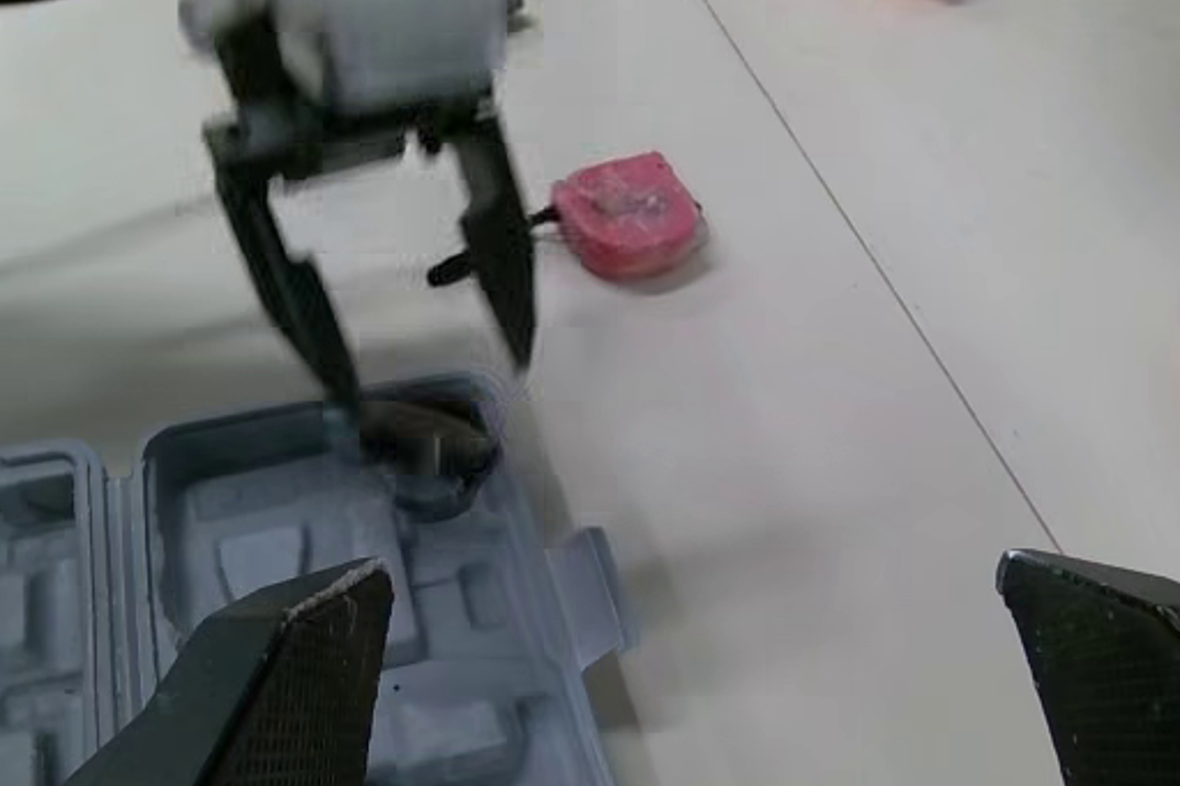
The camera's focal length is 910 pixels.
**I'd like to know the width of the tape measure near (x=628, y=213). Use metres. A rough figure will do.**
0.06 m

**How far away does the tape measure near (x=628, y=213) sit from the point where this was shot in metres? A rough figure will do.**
0.38 m

